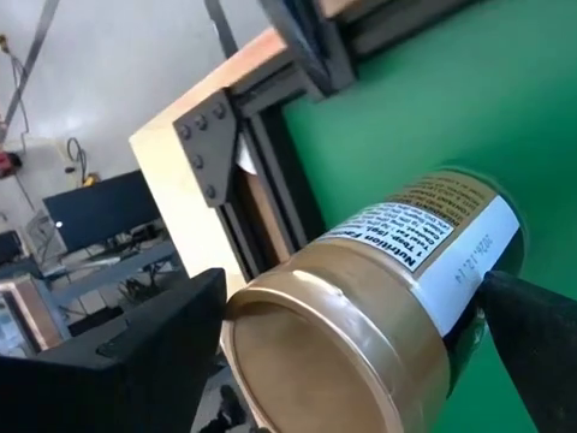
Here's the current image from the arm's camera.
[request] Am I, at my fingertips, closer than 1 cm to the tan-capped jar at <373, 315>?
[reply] No.
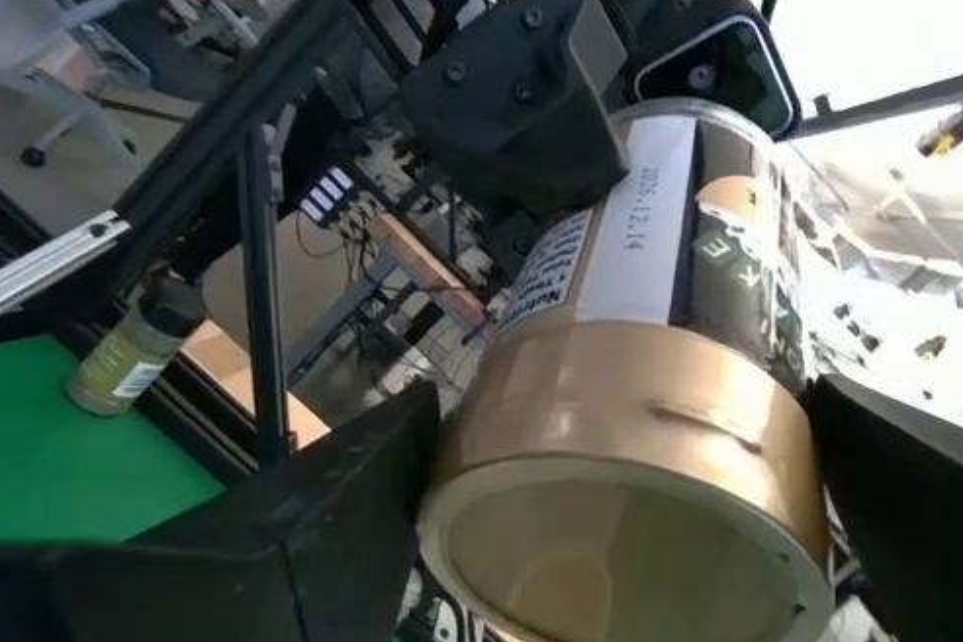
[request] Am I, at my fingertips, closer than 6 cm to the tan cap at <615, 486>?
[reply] Yes.
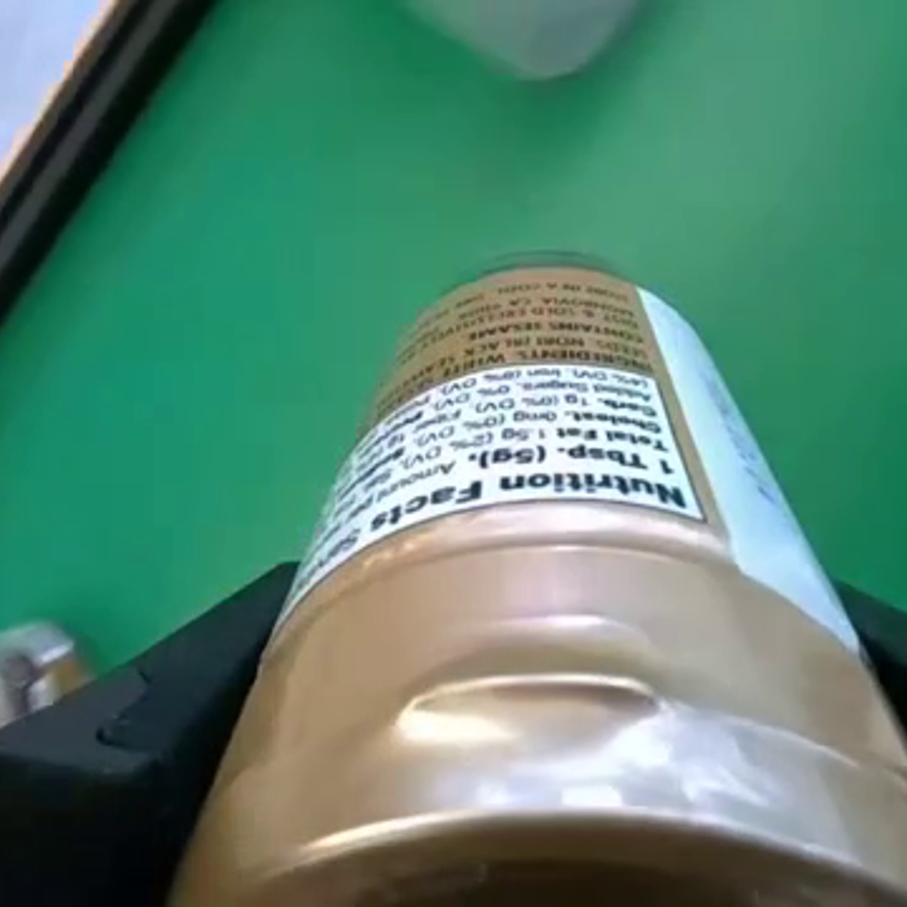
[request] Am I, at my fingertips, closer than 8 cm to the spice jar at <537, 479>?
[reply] Yes.
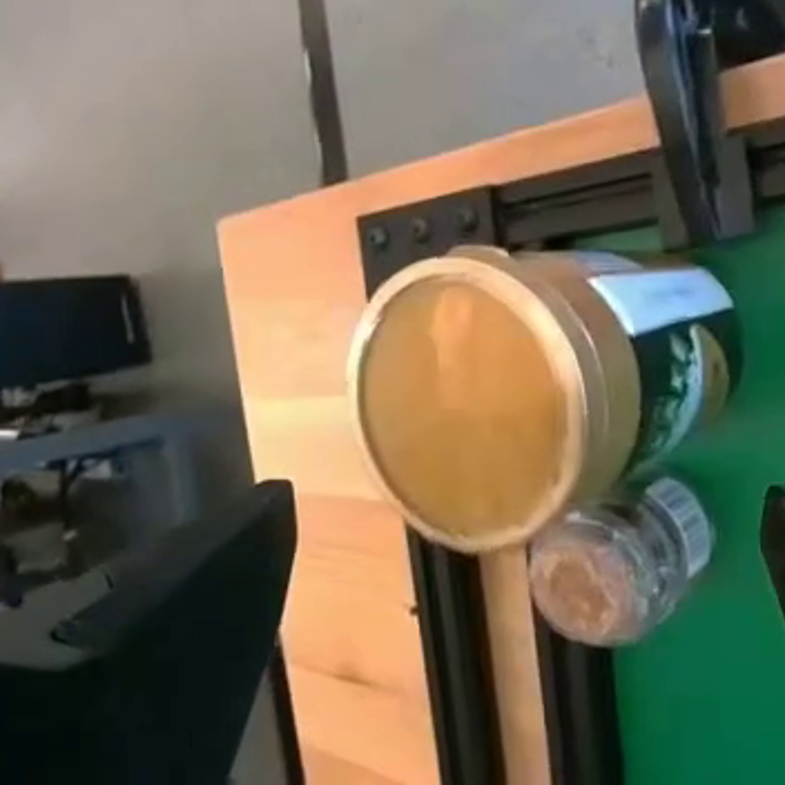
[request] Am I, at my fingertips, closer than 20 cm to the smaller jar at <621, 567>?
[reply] Yes.
